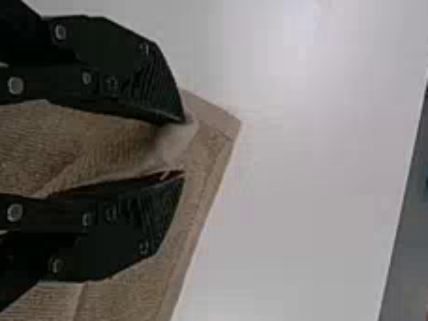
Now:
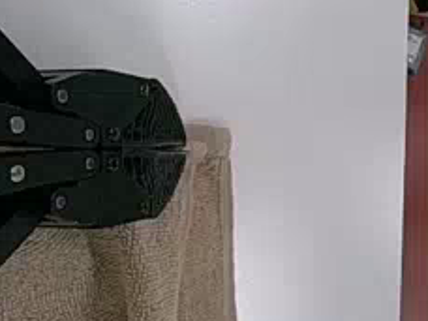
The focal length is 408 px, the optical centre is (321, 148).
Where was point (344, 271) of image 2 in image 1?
[299, 314]
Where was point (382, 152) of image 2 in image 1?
[371, 207]
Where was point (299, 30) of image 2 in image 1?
[307, 56]
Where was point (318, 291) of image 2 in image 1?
[262, 320]
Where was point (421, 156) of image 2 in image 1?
out of view
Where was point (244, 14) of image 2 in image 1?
[259, 21]
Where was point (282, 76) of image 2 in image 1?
[280, 86]
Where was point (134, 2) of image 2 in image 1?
out of view
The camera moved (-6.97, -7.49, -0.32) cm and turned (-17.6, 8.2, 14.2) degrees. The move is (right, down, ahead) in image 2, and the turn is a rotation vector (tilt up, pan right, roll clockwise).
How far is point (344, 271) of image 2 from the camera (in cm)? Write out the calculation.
Same point in image 1: (299, 314)
Lens distortion: small
Corrected for the turn = (299, 314) rotated by (17.6, -8.2, -14.2) degrees = (268, 190)
Disparity in y = 190 − 271 = -81 px
Pixels from centre = 190 − 148 = 42 px
Depth = (focal length × move down − pixels from centre × move ahead) ÷ disparity = (408 × (-7.49) − 42 × (-0.32)) ÷ (-81) = (-3055.92 − (-13.44)) ÷ (-81) = -3042.48 ÷ (-81) = 37.6 cm
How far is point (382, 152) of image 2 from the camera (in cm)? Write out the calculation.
Same point in image 1: (371, 207)
Lens distortion: small
Corrected for the turn = (371, 207) rotated by (17.6, -8.2, -14.2) degrees = (310, 75)
Disparity in y = 75 − 152 = -77 px
Pixels from centre = 75 − 148 = -73 px
Depth = (focal length × move down − pixels from centre × move ahead) ÷ disparity = (408 × (-7.49) − (-73) × (-0.32)) ÷ (-77) = (-3055.92 − 23.36) ÷ (-77) = -3079.28 ÷ (-77) = 40.0 cm
